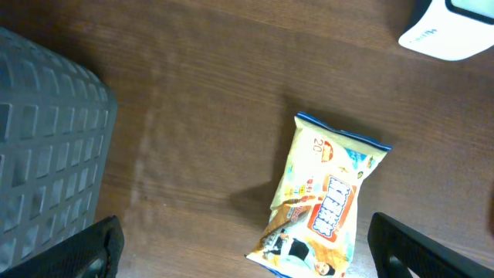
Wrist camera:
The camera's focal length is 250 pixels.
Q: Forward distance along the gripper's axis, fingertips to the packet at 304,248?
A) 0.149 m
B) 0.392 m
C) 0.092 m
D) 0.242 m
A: A) 0.149 m
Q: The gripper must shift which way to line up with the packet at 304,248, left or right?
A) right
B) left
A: A) right
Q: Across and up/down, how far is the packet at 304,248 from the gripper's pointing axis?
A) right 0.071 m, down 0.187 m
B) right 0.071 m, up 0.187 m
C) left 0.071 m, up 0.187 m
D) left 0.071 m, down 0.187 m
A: A) right 0.071 m, down 0.187 m
